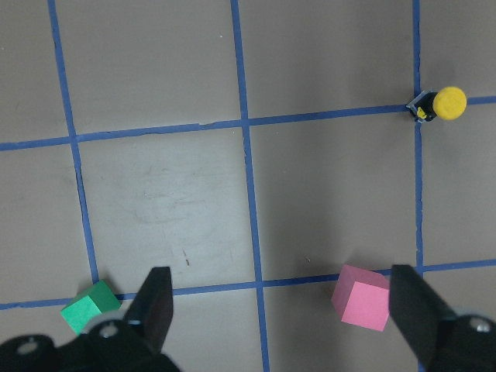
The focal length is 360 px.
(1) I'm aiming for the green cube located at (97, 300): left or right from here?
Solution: left
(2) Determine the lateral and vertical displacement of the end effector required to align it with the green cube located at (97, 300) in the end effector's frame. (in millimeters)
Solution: left 235 millimeters, down 188 millimeters
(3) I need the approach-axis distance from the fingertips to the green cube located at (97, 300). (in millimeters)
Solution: 303 millimeters
